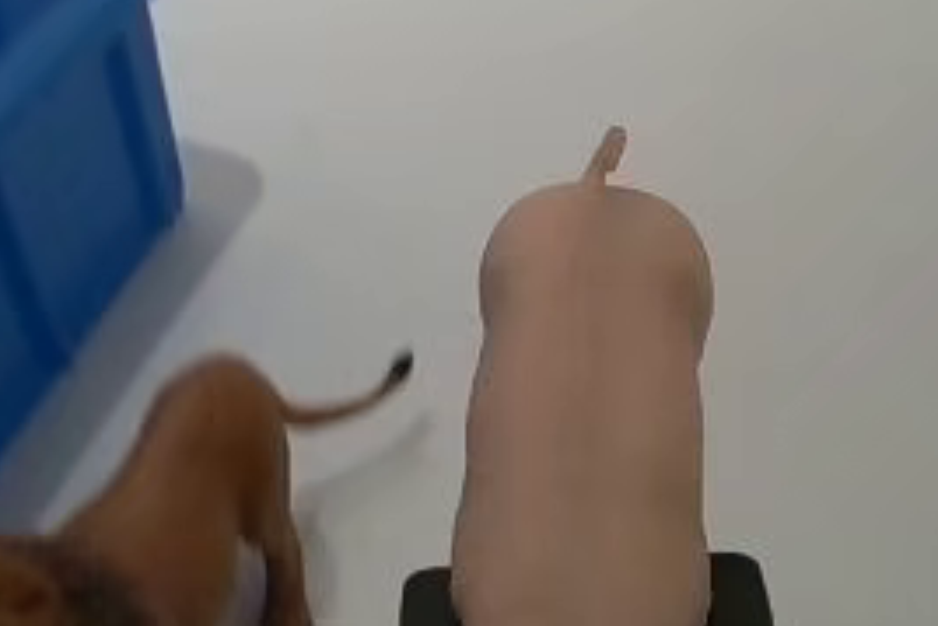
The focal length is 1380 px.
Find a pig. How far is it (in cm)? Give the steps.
Pixel: (586, 414)
Edge pixels: (463, 493), (704, 541)
Span in pixels = √((704 - 463)² + (541 - 493)²) = 246 px
Physical span ≈ 2.9 cm
Distance = focal length × physical span / span in pixels = 1380 × 2.9 / 246 = 16.3 cm
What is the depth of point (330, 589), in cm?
24.8
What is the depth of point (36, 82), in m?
0.246
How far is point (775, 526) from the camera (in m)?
0.256
